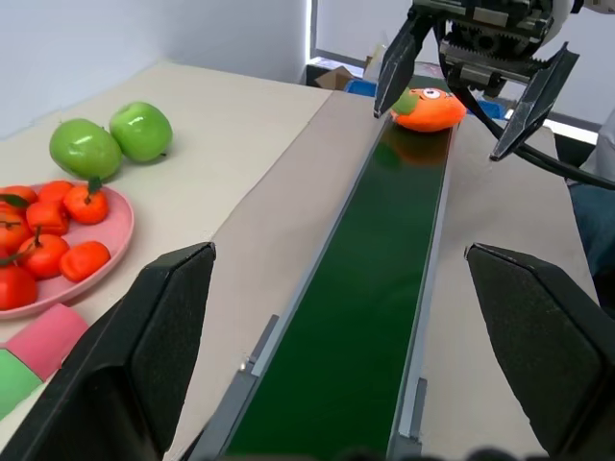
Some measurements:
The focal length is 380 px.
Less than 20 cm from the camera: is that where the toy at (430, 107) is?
no
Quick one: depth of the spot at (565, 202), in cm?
47.0 cm
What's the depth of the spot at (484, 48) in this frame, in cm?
22.0 cm
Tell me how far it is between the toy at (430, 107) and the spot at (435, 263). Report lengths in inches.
9.0 in
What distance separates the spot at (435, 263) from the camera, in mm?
281 mm
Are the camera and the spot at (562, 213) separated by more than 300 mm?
yes
